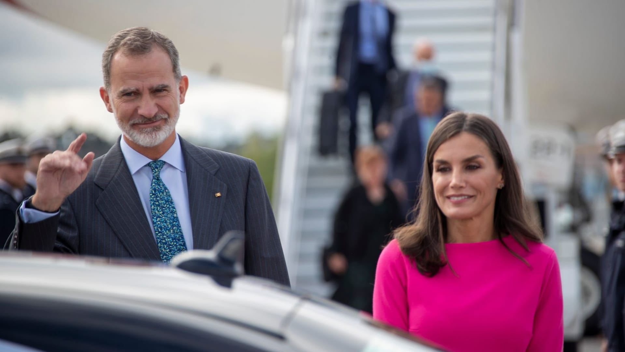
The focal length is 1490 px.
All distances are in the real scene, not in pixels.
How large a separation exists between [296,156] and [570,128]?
929cm

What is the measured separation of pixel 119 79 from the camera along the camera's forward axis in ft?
15.3

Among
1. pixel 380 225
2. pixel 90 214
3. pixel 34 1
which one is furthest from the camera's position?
pixel 34 1

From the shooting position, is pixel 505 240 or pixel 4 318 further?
pixel 505 240

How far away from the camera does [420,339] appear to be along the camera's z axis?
339 centimetres

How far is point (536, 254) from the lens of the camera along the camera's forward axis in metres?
5.29

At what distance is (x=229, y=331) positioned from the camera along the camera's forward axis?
113 inches

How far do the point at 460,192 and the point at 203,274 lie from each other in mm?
2252

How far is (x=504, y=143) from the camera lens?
558 centimetres

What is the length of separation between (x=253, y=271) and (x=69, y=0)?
25679mm

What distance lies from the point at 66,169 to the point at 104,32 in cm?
2827

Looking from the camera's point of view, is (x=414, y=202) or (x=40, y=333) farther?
(x=414, y=202)

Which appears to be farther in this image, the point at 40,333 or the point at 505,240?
the point at 505,240

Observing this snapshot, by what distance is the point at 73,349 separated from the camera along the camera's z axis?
9.20 ft

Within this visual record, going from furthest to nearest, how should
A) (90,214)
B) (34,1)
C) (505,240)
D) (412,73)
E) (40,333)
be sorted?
(34,1) → (412,73) → (505,240) → (90,214) → (40,333)

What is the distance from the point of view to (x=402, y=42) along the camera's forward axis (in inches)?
835

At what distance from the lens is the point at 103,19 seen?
3133cm

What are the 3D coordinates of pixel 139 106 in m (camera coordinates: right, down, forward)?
(-0.54, -0.22, 4.67)

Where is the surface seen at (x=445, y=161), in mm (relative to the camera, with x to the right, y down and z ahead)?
(491, -55, 5512)

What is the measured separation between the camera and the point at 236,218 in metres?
4.82

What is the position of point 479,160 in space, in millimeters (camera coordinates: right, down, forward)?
(612, -57, 5480)

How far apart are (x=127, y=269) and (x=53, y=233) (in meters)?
0.94

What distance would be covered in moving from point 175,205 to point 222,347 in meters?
1.96
